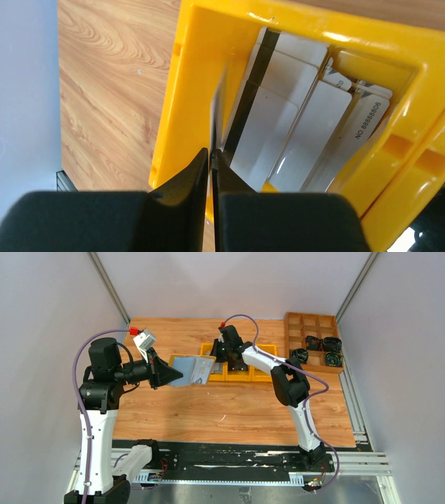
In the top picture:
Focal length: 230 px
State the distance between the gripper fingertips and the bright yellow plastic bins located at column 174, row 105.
4.0 cm
